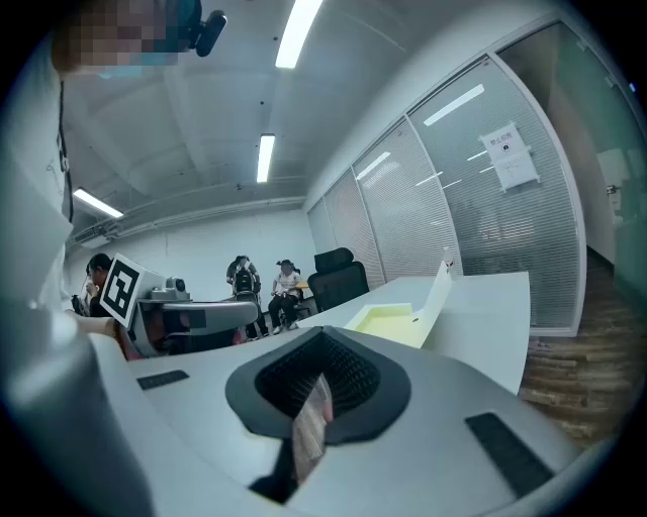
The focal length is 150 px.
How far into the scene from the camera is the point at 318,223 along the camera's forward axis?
3539mm

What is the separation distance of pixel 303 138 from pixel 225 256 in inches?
122.36

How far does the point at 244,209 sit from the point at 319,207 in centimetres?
176.6

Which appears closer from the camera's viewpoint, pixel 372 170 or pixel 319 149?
pixel 372 170

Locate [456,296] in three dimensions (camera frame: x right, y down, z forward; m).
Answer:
(0.648, 0.200, 0.605)

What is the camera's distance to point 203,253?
305.8 cm

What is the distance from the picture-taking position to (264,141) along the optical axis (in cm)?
171.8

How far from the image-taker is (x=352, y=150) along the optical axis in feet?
6.641

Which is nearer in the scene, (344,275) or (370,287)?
(344,275)

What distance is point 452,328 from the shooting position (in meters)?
0.413

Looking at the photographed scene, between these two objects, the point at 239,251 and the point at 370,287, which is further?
the point at 239,251

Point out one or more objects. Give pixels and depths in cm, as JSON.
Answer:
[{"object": "box file", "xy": [389, 320], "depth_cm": 62.9}]

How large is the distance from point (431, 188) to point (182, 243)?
15.594 feet

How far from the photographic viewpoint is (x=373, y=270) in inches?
89.37

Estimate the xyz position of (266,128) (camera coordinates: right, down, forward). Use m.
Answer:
(-1.033, -2.247, 2.140)

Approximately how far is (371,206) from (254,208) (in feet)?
9.185

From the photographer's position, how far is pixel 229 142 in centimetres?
216.4

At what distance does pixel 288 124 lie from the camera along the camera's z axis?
2.182 metres
